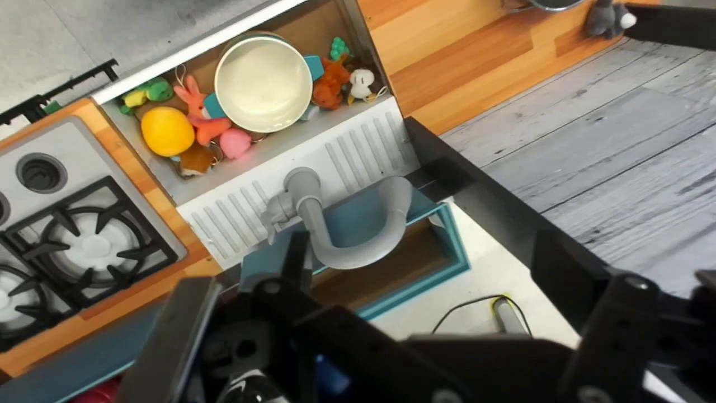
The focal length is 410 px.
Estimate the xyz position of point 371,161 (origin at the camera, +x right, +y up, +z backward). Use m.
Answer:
(0.019, 0.056, -0.561)

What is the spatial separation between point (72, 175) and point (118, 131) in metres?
0.071

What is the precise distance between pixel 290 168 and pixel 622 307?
18.79 inches

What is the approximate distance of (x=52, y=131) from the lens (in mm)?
454

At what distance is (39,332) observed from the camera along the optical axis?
54.2 cm

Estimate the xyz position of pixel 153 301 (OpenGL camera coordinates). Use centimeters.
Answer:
(-28.5, -13.9, -57.4)

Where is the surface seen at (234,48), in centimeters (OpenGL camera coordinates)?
(-14.5, 18.1, -48.1)

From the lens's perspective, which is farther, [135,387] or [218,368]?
[218,368]

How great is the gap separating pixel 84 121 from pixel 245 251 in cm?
24.7

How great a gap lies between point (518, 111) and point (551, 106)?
40mm

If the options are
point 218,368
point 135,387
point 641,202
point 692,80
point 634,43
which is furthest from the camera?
point 634,43

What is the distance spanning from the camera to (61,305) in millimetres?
539

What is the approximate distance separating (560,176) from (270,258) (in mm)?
341

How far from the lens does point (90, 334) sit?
0.574 m

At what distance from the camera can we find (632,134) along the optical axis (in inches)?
15.87

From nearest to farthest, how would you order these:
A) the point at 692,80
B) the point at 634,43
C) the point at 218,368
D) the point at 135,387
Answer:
the point at 135,387 → the point at 218,368 → the point at 692,80 → the point at 634,43

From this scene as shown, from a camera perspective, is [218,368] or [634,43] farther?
[634,43]

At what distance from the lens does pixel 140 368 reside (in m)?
0.079

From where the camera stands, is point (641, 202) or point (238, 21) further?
point (238, 21)

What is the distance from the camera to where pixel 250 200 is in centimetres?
54.9

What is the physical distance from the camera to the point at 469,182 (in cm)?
41.1

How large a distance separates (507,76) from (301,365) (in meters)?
0.569

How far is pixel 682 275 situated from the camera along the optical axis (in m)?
0.273
